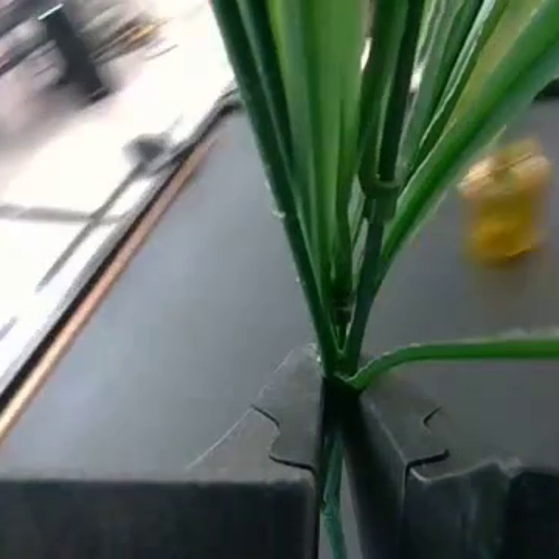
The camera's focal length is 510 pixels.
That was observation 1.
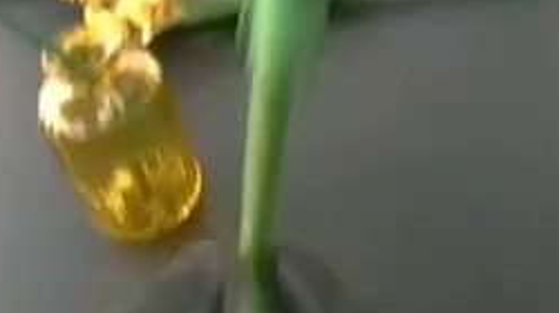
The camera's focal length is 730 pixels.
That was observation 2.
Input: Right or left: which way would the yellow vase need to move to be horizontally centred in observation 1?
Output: Left
